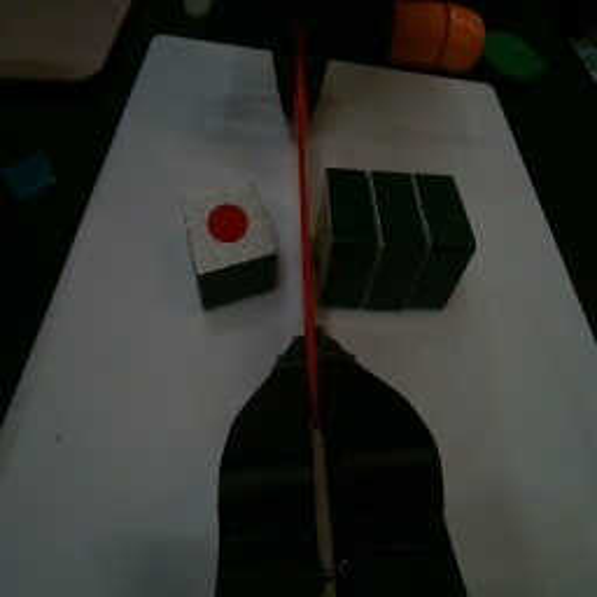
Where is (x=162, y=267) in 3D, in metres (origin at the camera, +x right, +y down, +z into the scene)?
(-0.065, -0.013, 0.169)

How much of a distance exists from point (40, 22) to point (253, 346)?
0.228m

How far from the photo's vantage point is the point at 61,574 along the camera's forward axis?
11.7 centimetres

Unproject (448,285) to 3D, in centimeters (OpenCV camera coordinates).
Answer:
(6.9, -0.6, 16.5)

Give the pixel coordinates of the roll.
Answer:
(397,239)

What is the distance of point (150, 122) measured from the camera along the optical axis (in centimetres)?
20.7

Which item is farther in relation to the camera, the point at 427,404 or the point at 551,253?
the point at 551,253

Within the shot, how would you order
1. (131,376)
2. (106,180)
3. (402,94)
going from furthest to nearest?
(402,94) → (106,180) → (131,376)

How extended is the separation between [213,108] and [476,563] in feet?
0.707

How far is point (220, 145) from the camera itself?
203 mm

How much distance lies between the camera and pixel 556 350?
0.170 metres

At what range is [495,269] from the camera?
187mm

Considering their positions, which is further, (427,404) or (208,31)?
(208,31)

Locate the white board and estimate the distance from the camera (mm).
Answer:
(141, 164), 194 mm

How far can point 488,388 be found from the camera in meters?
0.157

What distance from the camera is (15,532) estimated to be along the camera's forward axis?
0.120 metres

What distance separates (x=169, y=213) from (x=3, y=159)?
94mm

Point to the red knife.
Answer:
[304,187]

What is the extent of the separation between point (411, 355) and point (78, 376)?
0.140 metres

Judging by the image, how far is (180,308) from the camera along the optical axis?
16.0 cm
